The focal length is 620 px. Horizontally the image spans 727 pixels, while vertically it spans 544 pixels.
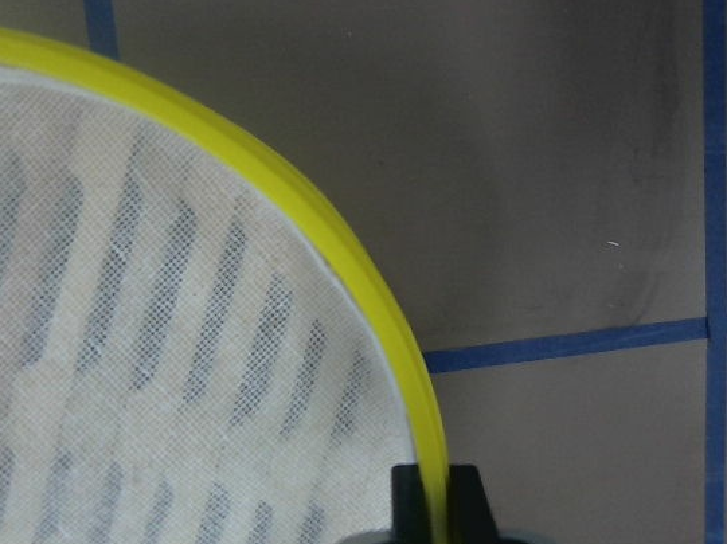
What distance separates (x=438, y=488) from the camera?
5.54 inches

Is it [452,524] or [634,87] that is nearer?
[452,524]

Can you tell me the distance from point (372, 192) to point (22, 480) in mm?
152

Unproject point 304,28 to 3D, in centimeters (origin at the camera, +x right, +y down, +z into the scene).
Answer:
(-2.2, -9.2, 23.6)

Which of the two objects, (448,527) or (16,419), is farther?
(16,419)

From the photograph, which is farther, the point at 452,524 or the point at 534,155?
the point at 534,155

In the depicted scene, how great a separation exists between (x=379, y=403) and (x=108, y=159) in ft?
0.322

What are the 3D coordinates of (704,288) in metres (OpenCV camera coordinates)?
(0.150, 0.007, 0.265)

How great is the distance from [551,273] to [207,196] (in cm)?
15.3

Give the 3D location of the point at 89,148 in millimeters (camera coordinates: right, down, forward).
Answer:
(-71, -32, 165)

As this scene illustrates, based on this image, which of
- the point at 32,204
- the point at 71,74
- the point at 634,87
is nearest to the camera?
the point at 71,74

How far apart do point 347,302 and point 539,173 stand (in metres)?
0.123

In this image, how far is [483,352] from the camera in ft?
0.859

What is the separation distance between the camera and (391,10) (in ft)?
0.777

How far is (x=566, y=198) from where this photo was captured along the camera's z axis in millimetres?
254

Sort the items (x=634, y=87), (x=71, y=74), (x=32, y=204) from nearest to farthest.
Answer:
(x=71, y=74)
(x=32, y=204)
(x=634, y=87)

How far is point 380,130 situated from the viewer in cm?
24.4

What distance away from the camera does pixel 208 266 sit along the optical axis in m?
0.172

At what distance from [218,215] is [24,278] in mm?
58

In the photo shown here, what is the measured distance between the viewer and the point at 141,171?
166 millimetres

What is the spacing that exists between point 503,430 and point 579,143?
0.415 feet

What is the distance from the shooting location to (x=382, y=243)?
251mm

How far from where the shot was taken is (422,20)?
23.8 centimetres
